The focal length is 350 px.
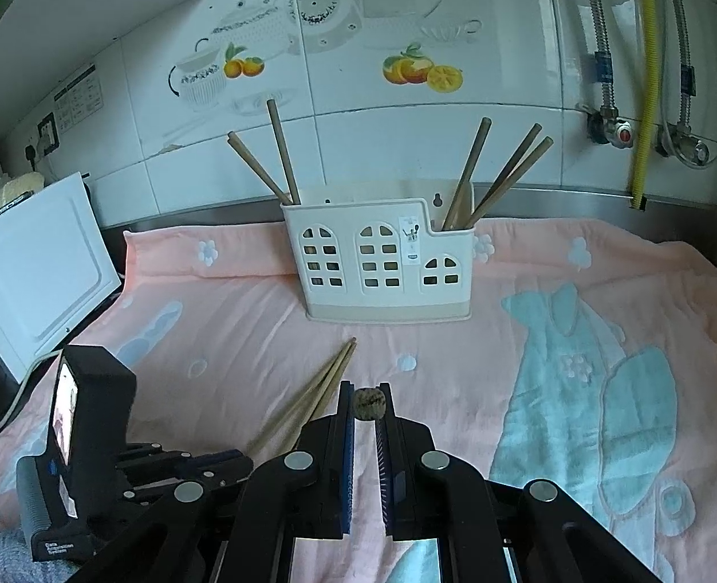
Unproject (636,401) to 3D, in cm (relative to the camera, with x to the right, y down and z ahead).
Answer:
(25.4, 9.7, 23.6)

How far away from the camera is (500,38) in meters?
0.33

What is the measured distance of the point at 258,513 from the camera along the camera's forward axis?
0.06 m

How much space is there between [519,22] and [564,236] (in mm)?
290

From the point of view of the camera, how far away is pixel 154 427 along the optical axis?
28.8 cm

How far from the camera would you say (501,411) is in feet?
0.87

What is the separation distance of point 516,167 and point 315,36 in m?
0.31

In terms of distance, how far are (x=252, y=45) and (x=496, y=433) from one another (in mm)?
540

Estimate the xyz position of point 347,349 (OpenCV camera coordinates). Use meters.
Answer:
(-0.011, 0.059, 0.358)

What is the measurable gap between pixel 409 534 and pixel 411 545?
166 millimetres

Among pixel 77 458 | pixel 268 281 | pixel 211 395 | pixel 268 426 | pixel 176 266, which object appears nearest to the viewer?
pixel 77 458

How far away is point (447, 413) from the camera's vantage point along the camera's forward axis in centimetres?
27.4

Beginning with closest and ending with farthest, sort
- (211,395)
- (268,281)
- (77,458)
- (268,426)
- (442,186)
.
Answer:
(77,458), (268,426), (211,395), (442,186), (268,281)

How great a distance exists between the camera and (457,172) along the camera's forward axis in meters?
0.44

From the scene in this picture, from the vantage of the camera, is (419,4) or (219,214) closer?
(419,4)

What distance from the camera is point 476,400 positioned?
0.28 meters

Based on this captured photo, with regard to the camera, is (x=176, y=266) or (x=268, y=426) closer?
(x=268, y=426)

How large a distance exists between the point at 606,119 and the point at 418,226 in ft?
0.96

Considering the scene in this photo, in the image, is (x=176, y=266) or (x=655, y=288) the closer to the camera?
(x=655, y=288)

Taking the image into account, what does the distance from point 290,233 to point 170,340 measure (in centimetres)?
22.2

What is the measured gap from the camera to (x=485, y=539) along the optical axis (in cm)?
4.9

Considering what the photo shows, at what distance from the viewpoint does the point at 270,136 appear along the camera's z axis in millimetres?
460

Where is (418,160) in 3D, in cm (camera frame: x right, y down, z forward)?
(7.9, -17.4, 44.2)
